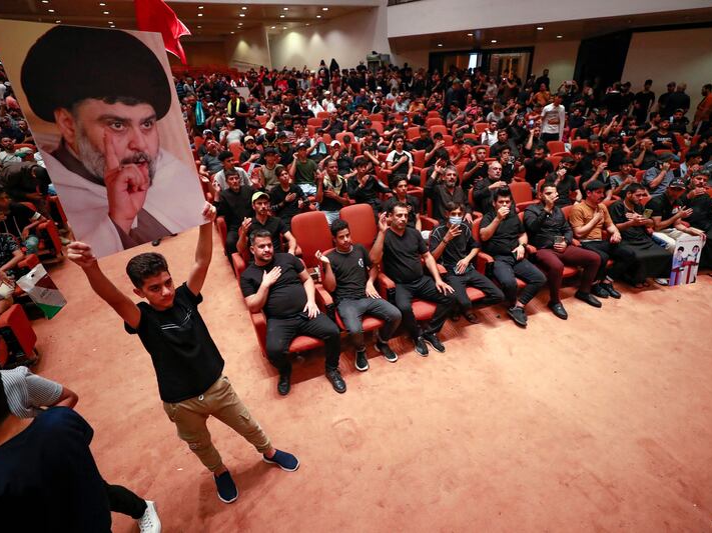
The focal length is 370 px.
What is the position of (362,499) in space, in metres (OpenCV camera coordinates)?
(0.04, 1.39, 2.22)

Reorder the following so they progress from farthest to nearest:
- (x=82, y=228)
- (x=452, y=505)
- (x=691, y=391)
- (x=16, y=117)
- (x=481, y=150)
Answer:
(x=16, y=117) → (x=481, y=150) → (x=691, y=391) → (x=452, y=505) → (x=82, y=228)

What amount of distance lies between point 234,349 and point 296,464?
144 cm

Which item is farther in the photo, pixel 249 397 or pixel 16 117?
pixel 16 117

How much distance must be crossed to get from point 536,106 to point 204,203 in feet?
34.7

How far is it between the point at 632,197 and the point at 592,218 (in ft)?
2.11

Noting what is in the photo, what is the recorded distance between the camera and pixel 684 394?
280 centimetres

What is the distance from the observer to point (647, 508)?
2089 mm

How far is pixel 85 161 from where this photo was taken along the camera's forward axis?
1.33m

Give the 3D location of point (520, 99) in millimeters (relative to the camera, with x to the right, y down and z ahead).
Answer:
(4647, -4722, 10353)

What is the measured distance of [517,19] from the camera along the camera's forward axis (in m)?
9.31

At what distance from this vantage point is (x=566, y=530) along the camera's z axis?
6.61 ft

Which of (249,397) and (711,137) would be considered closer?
(249,397)

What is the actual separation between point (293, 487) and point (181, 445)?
90 cm

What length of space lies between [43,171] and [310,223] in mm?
4569

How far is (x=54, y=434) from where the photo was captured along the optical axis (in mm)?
1166

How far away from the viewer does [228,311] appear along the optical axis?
13.5 ft

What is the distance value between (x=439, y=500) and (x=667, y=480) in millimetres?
1433

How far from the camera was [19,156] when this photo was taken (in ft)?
21.3

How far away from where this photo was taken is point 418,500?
2196 mm

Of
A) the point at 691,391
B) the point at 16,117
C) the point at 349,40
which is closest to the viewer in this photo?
the point at 691,391

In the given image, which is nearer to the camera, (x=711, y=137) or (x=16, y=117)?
(x=711, y=137)

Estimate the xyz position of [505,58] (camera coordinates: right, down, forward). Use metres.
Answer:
(5.43, -7.57, 13.34)
